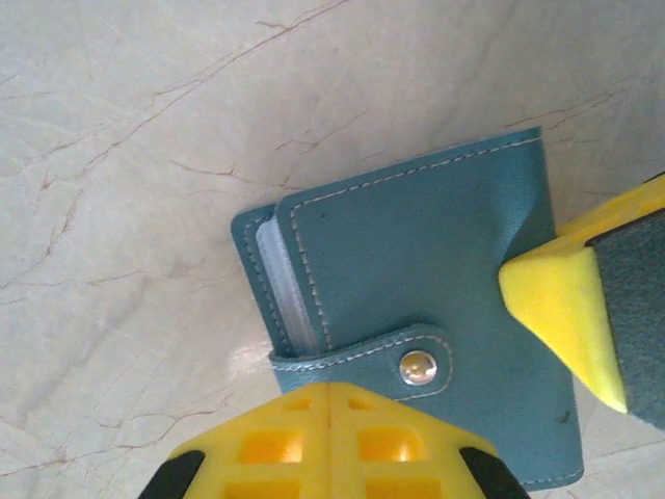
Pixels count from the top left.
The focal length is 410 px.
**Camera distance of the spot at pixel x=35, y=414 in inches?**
5.0 inches

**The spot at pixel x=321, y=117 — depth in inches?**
4.3 inches

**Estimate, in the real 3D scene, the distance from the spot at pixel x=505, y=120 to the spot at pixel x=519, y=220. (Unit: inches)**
1.2 inches

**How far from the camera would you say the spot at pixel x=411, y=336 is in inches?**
4.1 inches

